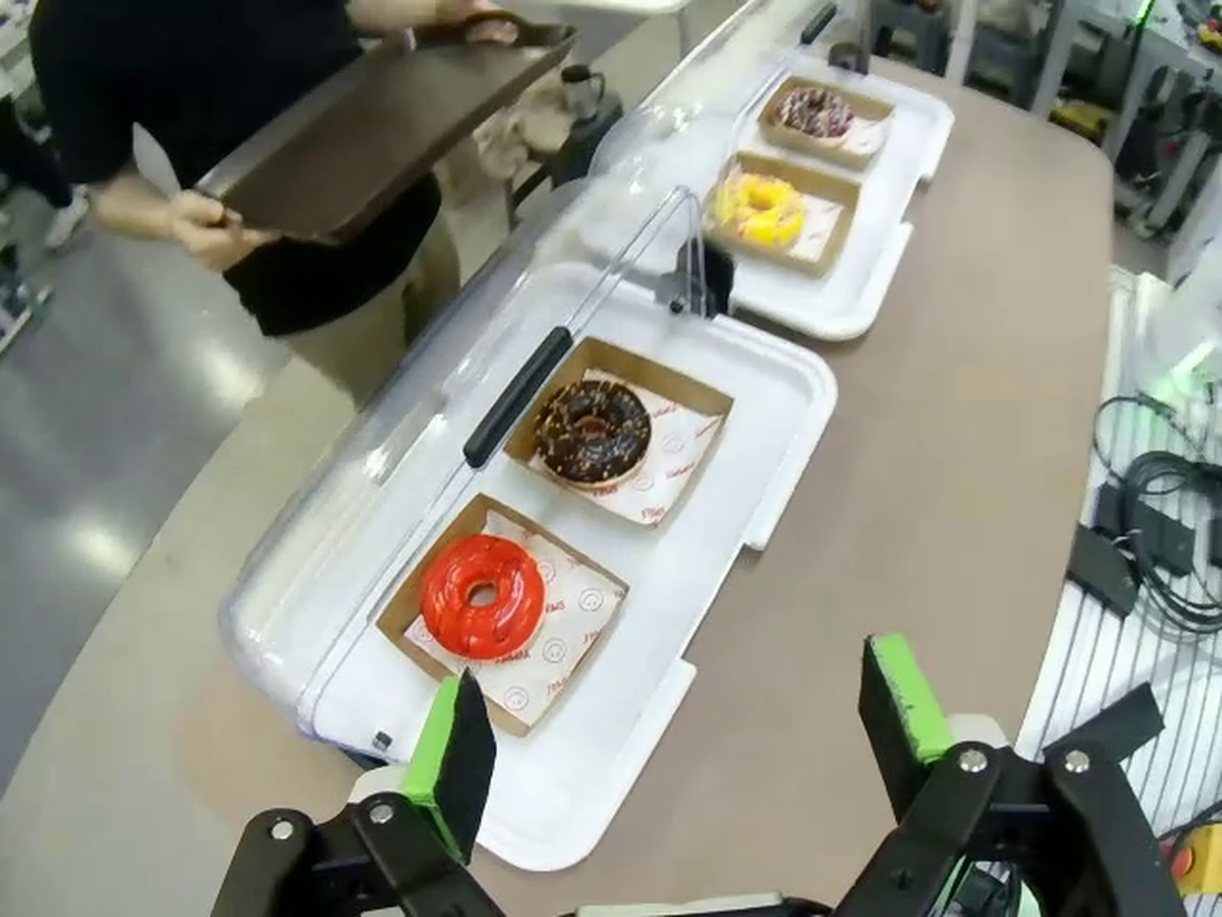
> For a two-finger grasp, how wide is the chocolate donut at x=592, y=434? Roughly is fine.
around 9 cm
> Verify: width of the red donut at x=489, y=631 > 6.1 cm?
yes
> Depth comparison between the chocolate donut at x=592, y=434 and the red donut at x=489, y=631: which is farther?
the chocolate donut
> Guess how far the cardboard box at x=812, y=182 is from the lens. Roughly is fine.
around 67 cm
